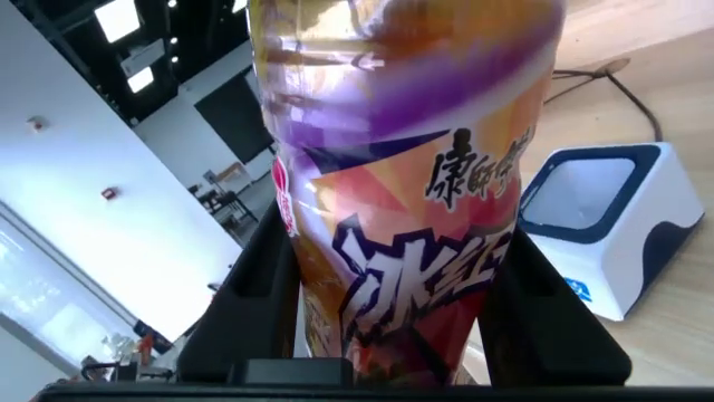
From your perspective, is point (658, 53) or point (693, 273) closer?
point (693, 273)

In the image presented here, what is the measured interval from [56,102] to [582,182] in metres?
4.030

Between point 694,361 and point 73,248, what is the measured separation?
3828mm

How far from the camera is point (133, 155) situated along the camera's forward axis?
3185 mm

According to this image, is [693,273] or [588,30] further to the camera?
[588,30]

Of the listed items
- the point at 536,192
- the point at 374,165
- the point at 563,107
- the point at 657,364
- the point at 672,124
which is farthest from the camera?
the point at 563,107

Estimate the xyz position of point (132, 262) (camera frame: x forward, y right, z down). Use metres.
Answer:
(3.191, -1.986, 0.532)

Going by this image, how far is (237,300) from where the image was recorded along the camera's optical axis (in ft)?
0.260

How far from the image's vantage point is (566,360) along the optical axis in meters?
0.067

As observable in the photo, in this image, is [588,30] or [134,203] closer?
[588,30]

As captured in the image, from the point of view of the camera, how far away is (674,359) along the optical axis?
220mm

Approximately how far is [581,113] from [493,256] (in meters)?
0.517

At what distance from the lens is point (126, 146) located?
3.169 m

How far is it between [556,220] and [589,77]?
414mm

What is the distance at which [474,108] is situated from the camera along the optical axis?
0.208 ft

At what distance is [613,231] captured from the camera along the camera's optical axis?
230 mm

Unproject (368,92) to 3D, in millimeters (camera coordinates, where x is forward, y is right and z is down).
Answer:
(61, 2, -19)

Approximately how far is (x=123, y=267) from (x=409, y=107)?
3768 millimetres

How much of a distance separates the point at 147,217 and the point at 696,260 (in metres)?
3.646

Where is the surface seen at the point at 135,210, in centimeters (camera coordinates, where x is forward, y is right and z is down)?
(319.3, -195.7, 6.9)

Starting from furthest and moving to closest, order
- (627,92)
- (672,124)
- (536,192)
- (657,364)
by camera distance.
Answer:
1. (627,92)
2. (672,124)
3. (536,192)
4. (657,364)

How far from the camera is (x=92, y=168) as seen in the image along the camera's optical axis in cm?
313.6

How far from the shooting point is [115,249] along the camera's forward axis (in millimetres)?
3134
